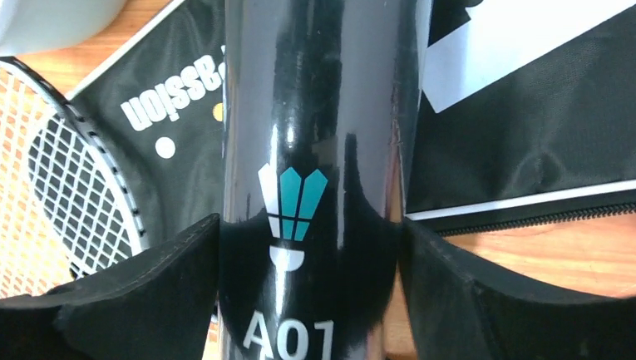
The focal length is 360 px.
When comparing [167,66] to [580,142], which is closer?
[580,142]

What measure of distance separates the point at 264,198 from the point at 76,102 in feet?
0.477

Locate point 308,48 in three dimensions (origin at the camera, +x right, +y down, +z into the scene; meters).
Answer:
(-0.003, -0.036, 0.098)

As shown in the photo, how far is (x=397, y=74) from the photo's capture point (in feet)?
0.349

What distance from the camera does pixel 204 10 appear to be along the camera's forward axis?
158mm

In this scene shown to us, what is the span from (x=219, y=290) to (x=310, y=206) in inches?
2.02

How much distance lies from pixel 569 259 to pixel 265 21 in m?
0.157

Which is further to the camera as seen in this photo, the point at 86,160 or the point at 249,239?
the point at 86,160

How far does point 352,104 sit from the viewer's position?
10.1 cm

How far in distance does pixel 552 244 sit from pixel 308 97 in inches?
5.10

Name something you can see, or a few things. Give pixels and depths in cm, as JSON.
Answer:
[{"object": "black tube", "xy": [309, 106], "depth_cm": 10.0}]

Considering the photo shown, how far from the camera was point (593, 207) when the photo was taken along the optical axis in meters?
0.134

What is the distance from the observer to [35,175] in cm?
19.9

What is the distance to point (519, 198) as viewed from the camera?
5.52 inches

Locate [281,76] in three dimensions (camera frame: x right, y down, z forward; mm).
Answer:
(-10, -29, 100)

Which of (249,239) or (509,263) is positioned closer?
(249,239)

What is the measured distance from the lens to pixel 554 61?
0.420 ft

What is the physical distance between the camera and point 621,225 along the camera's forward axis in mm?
147
